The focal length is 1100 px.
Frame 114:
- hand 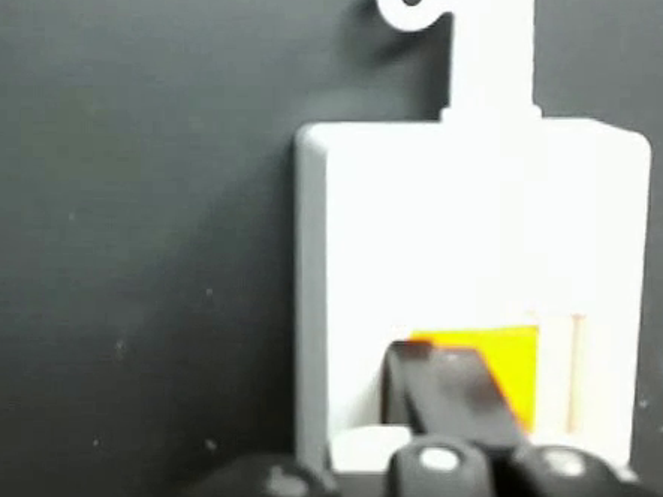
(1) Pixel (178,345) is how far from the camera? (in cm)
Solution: 20.5cm
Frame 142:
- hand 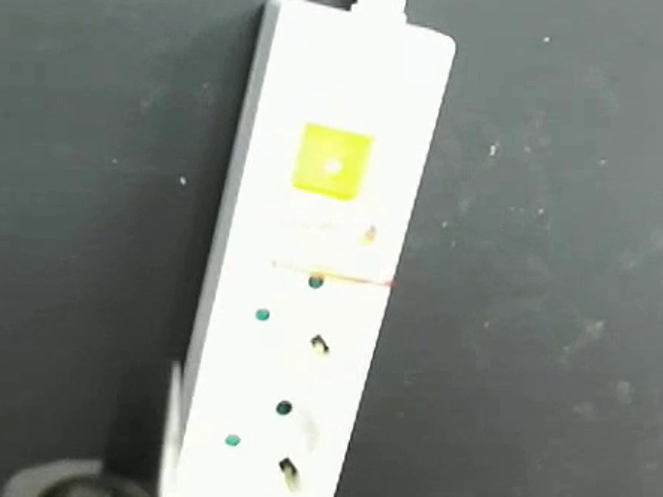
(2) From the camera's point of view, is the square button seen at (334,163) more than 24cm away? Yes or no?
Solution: yes
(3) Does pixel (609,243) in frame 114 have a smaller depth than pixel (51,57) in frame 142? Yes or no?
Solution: yes
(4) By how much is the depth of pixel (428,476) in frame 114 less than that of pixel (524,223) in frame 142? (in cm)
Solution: 24.6cm
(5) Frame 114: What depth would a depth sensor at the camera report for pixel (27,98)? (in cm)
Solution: 19.2cm
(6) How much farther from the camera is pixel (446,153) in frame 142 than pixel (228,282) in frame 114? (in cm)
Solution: 15.3cm
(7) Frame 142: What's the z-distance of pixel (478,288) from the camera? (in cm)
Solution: 37.4cm
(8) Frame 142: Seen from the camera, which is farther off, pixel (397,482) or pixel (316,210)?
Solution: pixel (397,482)
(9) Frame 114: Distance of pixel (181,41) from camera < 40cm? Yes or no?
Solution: yes
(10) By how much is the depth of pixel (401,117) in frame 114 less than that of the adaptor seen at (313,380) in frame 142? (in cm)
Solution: 13.1cm
